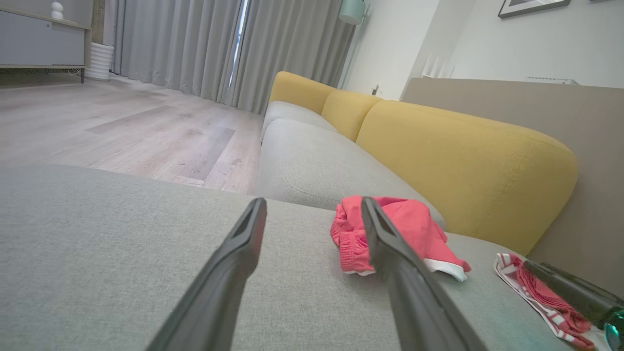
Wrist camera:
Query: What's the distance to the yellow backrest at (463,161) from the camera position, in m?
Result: 0.802 m
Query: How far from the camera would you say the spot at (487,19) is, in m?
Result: 1.466 m
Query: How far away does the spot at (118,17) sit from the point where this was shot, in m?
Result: 2.704 m
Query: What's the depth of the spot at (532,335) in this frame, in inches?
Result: 11.1 in
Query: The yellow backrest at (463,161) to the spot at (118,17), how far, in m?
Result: 3.928 m
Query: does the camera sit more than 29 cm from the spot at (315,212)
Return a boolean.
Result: true
